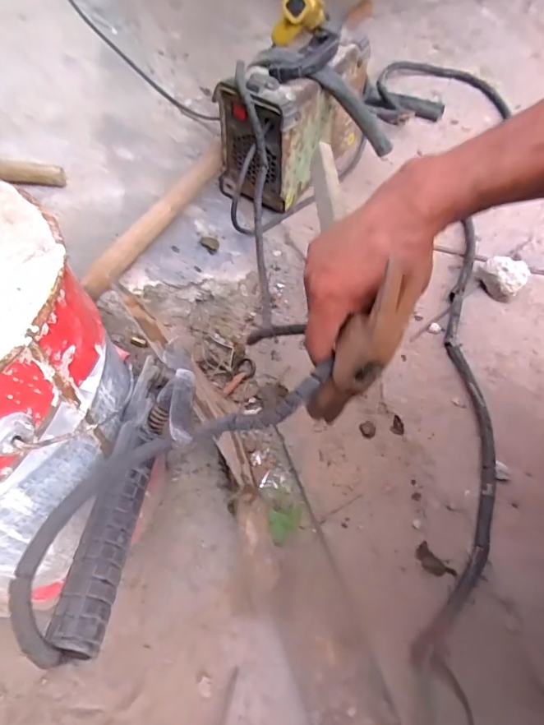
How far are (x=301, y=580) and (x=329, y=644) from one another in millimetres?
69

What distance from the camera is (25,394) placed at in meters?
0.309

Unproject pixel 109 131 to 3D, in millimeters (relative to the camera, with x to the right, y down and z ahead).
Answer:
(-318, -453, 932)

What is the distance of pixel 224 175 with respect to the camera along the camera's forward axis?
875mm

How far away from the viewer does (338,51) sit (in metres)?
0.777

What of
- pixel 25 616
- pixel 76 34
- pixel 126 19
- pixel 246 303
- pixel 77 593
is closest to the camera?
pixel 25 616

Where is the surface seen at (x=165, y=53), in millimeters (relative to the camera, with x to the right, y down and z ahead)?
(-271, -785, 1211)

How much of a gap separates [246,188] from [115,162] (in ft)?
0.791

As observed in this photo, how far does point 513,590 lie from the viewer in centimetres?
52.2

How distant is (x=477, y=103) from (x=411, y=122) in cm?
18.9

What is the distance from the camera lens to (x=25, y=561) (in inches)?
11.41

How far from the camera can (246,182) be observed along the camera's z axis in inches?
33.81

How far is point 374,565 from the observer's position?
0.550m

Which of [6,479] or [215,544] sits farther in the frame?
[215,544]

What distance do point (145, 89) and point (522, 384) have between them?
1007mm

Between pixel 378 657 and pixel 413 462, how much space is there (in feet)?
0.738

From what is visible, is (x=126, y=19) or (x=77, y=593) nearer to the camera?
(x=77, y=593)

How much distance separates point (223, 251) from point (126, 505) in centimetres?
51.8

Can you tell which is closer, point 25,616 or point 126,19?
point 25,616

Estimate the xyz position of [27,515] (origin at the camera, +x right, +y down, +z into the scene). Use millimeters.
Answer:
(-191, 120, 372)

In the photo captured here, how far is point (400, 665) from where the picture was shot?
49.5cm

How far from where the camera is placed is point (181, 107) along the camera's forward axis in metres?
1.068

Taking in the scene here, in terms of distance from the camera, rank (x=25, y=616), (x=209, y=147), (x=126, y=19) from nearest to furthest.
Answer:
(x=25, y=616) → (x=209, y=147) → (x=126, y=19)
